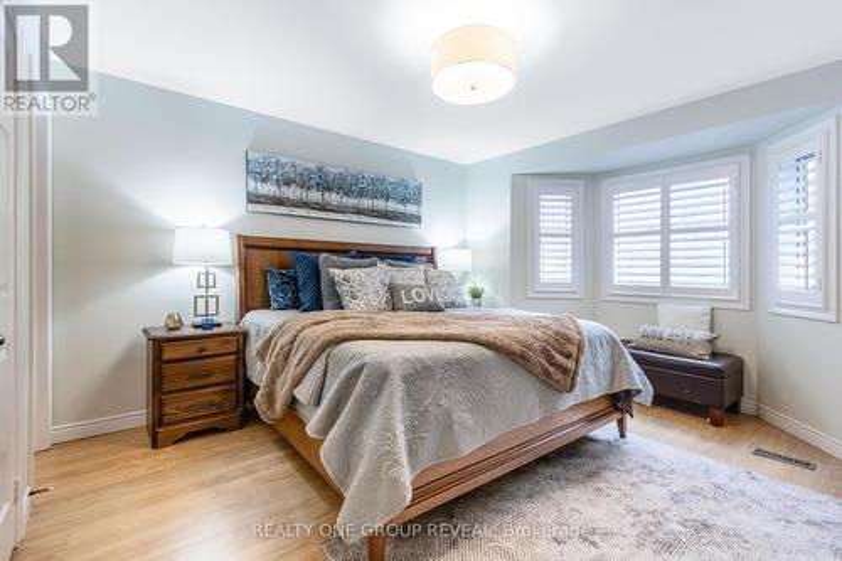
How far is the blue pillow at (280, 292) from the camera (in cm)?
310.0
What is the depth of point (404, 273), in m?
3.295
